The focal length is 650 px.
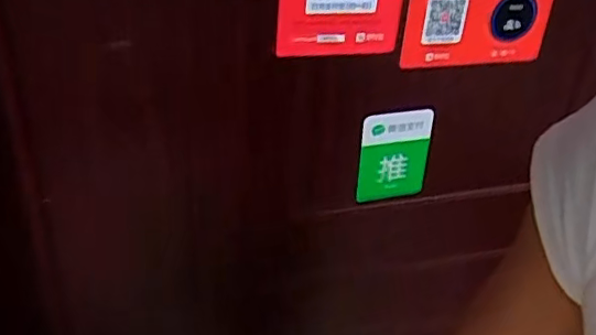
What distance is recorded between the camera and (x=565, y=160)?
31.8cm

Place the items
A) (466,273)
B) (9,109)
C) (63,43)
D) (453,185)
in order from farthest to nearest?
1. (466,273)
2. (453,185)
3. (9,109)
4. (63,43)

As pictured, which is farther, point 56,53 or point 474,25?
point 474,25

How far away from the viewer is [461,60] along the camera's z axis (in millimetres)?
658

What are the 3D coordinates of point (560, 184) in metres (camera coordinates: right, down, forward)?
(0.130, 0.008, 0.321)

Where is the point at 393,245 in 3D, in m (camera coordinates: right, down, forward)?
(0.118, 0.095, 0.793)

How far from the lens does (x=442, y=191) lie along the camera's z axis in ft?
2.499

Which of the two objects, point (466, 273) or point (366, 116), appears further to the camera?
point (466, 273)

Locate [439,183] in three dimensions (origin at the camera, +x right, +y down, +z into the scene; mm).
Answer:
(164, 19, 753)

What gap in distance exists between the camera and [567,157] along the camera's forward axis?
317 mm

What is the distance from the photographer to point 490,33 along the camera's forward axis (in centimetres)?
65.1

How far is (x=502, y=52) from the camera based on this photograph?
0.671 m

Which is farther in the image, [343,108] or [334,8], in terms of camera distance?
[343,108]

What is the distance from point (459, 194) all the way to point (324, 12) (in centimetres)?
30.6

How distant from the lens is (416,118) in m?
0.689

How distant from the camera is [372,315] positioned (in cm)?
85.5

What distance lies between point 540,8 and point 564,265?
1.374ft

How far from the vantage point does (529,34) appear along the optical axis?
26.38 inches

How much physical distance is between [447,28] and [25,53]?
0.393 meters

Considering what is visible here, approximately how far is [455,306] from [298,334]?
21.4 centimetres

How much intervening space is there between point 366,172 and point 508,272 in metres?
0.322

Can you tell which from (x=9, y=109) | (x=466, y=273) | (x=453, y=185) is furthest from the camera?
(x=466, y=273)

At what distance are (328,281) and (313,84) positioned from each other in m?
0.278
